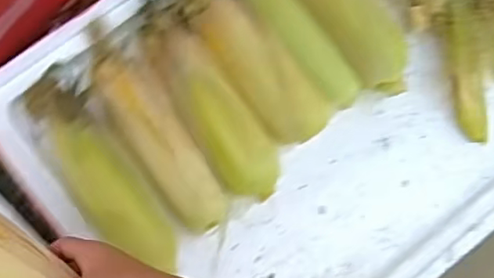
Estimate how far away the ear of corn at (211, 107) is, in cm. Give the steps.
Opposite edges: (146, 26), (271, 194)
Real size ≈ 21.9 cm
Size in pixels = √((271 − 146)² + (194 − 26)²) = 209 px
Focal length ≈ 610 px
Depth = focal length × real size ÷ size in pixels = 610 × 21.9 ÷ 209 = 63.9 cm
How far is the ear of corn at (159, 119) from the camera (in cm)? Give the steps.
Opposite edges: (90, 25), (214, 227)
Real size ≈ 24.3 cm
Size in pixels = √((214 − 90)² + (227 − 25)²) = 237 px
Depth = focal length × real size ÷ size in pixels = 610 × 24.3 ÷ 237 = 62.5 cm
